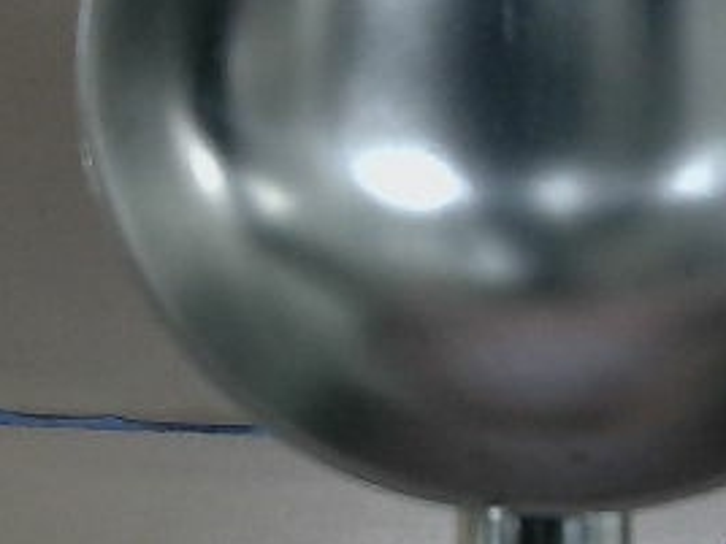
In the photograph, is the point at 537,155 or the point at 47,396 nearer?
the point at 537,155

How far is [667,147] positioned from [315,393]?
3.5cm

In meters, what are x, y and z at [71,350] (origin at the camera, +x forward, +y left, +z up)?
(0.435, 0.098, -0.026)

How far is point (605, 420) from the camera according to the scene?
102 millimetres

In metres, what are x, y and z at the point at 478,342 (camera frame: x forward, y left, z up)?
(0.100, -0.009, -0.006)

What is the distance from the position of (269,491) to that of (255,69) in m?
0.42

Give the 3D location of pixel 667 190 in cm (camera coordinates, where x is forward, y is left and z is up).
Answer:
(9.7, -2.4, 0.6)

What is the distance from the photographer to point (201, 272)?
0.11 metres

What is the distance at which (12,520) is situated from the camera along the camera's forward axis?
0.52 m

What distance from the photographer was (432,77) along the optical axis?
96mm

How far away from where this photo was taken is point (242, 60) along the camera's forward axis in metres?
0.10

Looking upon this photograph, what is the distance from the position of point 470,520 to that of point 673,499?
1.8cm

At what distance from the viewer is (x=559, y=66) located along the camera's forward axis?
9.5 cm

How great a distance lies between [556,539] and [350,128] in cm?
4.1

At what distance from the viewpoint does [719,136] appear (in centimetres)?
9.7

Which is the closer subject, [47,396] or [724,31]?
[724,31]

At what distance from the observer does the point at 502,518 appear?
0.364 feet

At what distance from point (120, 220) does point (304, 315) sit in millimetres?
20

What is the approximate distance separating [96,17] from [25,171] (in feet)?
0.89

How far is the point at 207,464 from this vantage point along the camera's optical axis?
488 mm
